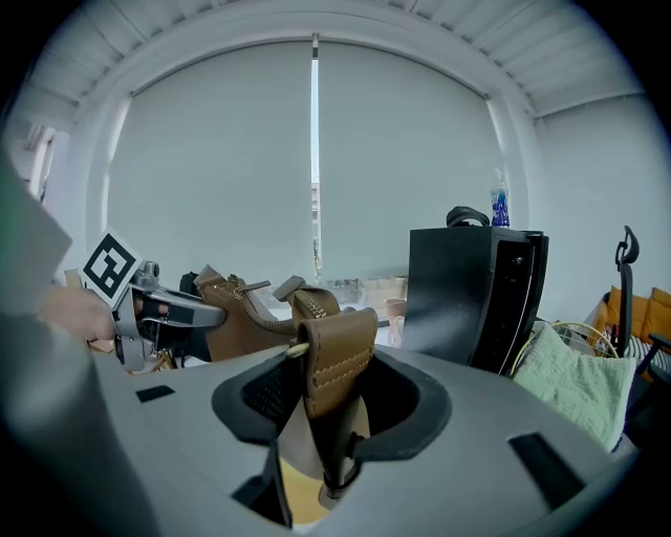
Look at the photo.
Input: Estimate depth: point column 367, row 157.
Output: 29.5 inches
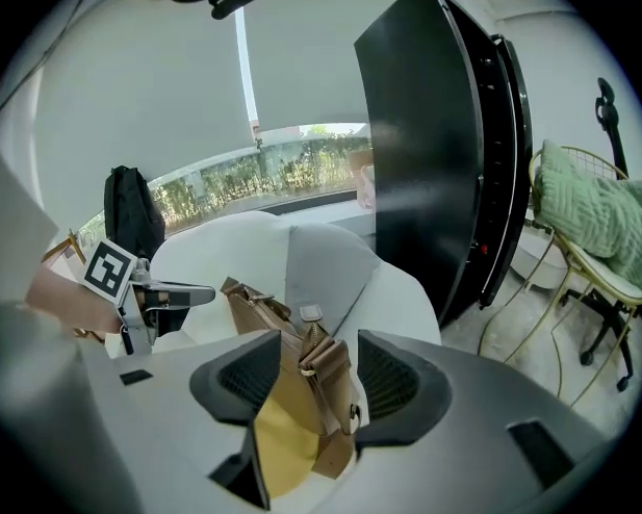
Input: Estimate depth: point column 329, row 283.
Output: 14.9 inches
